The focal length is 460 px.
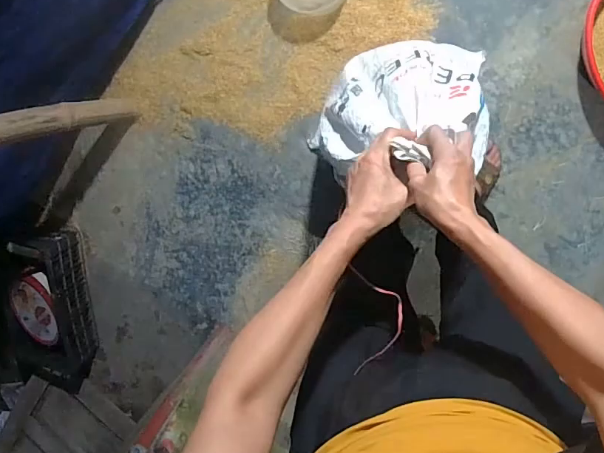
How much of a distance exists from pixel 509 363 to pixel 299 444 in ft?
0.809

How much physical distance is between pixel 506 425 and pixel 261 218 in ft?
3.228

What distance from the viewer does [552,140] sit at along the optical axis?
1.039 metres

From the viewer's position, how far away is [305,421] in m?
0.463

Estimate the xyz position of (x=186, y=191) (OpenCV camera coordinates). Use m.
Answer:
(-0.335, -0.098, 1.273)

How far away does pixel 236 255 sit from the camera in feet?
4.259

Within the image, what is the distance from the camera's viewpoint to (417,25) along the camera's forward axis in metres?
1.028

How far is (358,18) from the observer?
40.56 inches

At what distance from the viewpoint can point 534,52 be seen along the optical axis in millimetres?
983

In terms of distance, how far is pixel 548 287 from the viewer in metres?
0.327

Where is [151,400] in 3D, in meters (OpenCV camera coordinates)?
(-0.571, 0.592, 1.479)

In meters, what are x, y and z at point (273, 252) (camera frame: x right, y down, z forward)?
(-0.082, 0.071, 1.274)

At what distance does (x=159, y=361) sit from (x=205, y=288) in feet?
1.170

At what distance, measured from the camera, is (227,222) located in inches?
50.16

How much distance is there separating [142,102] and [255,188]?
424 mm

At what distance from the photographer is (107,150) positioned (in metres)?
1.288
